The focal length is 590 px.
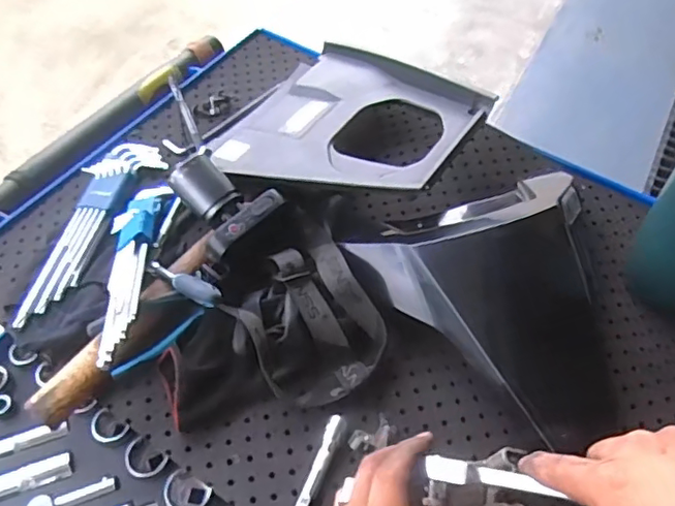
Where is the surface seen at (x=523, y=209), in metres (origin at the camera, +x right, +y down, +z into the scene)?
(0.171, -0.040, 0.535)

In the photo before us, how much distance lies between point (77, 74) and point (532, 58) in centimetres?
174.1

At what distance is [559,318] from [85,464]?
1.485 feet

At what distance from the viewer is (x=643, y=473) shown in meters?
0.28

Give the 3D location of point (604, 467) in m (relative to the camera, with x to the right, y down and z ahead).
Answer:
(0.136, 0.110, 0.295)

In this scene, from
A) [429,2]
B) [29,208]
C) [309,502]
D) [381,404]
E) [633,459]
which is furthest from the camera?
[429,2]

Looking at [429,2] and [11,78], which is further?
[429,2]

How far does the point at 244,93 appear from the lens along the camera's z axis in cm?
73.2

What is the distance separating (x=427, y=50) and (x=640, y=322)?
221.7 centimetres

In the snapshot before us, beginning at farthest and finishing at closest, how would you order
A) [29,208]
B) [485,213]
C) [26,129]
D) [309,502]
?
[26,129] > [29,208] > [485,213] > [309,502]

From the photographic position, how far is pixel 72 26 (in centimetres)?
246.8

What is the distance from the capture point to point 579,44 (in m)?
2.40

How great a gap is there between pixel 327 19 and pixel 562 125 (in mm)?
1177

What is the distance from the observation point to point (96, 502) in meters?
0.54

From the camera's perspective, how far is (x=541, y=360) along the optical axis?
0.52m

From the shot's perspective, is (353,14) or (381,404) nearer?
(381,404)

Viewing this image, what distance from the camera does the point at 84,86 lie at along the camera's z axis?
2.26 m

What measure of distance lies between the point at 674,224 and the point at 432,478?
11.16 inches

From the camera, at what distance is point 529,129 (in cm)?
227.6

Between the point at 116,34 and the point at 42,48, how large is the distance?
11.05 inches

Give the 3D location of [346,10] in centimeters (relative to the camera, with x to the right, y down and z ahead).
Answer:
(4.4, -111.7, 273.7)

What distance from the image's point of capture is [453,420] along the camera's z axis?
484mm

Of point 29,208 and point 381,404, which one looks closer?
point 381,404
